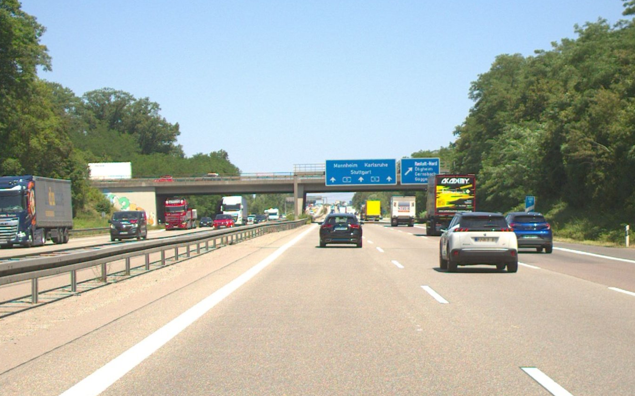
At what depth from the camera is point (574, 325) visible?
2149cm

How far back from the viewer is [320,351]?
1726 centimetres

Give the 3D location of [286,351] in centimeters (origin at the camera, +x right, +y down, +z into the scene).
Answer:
(-33, 165, 1732)

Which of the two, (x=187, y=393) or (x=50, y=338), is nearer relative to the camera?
(x=187, y=393)

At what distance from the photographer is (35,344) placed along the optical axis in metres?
17.9

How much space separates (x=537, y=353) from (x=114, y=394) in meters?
5.59

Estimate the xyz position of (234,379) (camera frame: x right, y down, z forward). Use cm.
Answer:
(-74, 162, 1432)

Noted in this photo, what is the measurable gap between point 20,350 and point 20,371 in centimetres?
218

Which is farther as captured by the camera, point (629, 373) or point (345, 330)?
point (345, 330)

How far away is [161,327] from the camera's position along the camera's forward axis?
67.6 ft

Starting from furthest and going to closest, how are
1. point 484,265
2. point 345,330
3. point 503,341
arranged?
point 484,265 > point 345,330 > point 503,341

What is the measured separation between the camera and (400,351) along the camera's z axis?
679 inches

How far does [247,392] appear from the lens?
13.4 m

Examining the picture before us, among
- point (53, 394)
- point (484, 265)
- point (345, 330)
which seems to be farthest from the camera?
point (484, 265)

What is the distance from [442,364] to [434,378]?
55.8 inches

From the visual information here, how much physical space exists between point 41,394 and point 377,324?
28.0 ft

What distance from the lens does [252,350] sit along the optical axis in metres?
17.4

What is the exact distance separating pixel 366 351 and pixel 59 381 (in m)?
4.29

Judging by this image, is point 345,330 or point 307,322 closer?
point 345,330

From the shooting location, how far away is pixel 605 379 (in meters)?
14.6

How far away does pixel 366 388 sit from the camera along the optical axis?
13741 millimetres

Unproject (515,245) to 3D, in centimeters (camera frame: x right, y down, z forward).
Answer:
(478, 113, 3849)

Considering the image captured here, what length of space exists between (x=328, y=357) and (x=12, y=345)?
3576 millimetres
